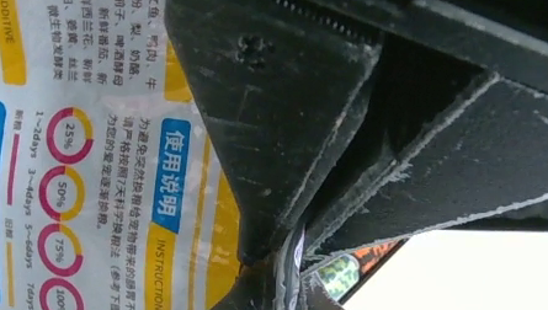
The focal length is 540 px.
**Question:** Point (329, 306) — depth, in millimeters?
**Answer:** About 99 millimeters

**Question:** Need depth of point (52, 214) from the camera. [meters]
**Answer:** About 0.165 meters

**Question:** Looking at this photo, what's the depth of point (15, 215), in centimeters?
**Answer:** About 16.9 centimeters

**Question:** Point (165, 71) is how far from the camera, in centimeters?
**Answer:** About 15.5 centimeters

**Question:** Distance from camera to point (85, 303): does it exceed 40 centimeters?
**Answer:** No

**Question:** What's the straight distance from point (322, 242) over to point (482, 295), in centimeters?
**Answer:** About 68.9 centimeters

